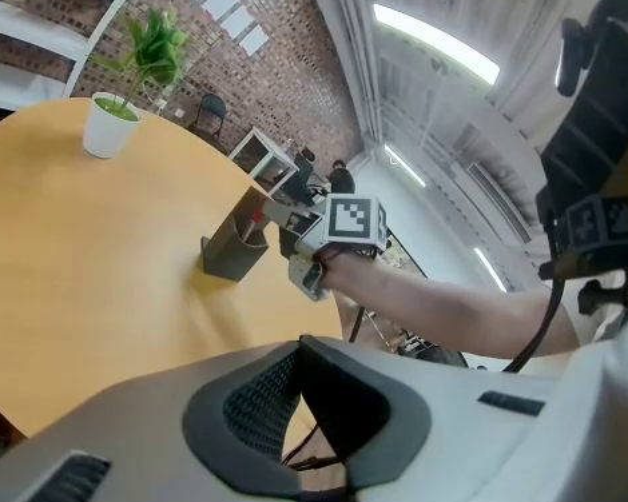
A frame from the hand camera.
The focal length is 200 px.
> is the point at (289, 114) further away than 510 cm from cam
nope
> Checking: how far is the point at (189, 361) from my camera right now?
approx. 21 cm
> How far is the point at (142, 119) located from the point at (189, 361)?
approx. 69 cm
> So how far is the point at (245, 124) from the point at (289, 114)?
approx. 74 cm
